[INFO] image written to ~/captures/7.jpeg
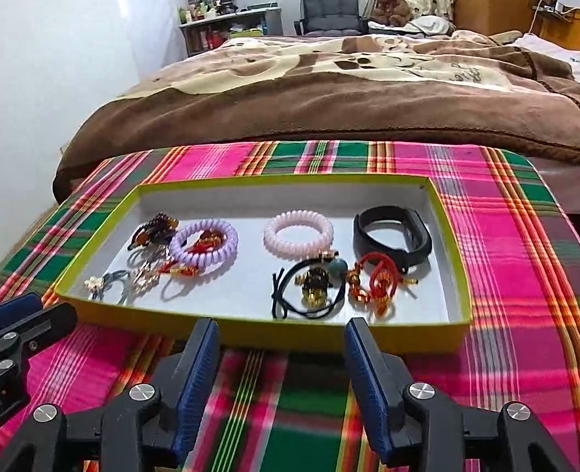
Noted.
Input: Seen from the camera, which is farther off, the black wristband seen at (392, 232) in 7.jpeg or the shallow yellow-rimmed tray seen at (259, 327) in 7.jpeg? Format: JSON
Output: {"value": "black wristband"}
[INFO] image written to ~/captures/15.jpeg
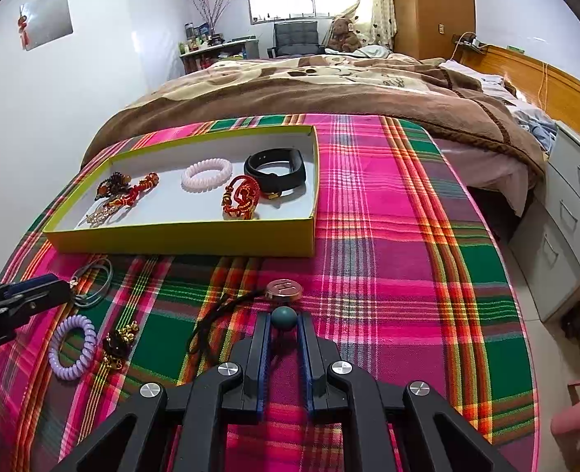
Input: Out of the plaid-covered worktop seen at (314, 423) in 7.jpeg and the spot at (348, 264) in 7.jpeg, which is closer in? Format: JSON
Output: {"value": "plaid-covered worktop seen at (314, 423) in 7.jpeg"}
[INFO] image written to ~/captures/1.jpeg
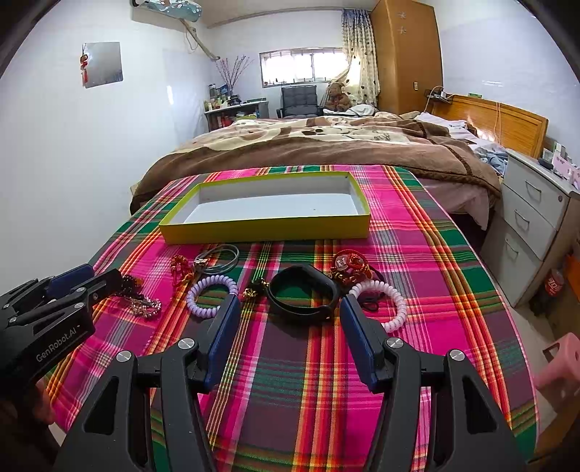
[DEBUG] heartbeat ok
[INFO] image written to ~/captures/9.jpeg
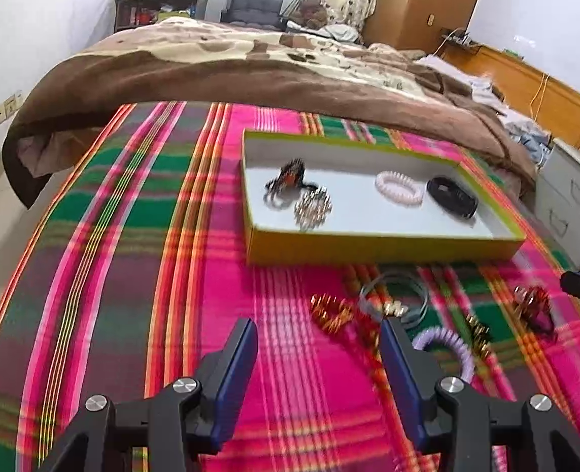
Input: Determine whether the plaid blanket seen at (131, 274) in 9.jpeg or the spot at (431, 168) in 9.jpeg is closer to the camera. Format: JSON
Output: {"value": "plaid blanket seen at (131, 274) in 9.jpeg"}
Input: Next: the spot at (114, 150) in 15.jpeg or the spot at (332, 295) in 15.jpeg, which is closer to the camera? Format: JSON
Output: {"value": "spot at (332, 295) in 15.jpeg"}
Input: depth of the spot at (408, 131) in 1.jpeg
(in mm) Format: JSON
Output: {"value_mm": 1073}
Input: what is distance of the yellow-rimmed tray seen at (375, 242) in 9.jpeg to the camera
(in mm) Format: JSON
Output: {"value_mm": 213}
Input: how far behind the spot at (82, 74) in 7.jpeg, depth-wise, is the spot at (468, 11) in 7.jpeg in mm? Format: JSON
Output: {"value_mm": 341}
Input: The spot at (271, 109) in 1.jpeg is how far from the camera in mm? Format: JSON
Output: {"value_mm": 2640}
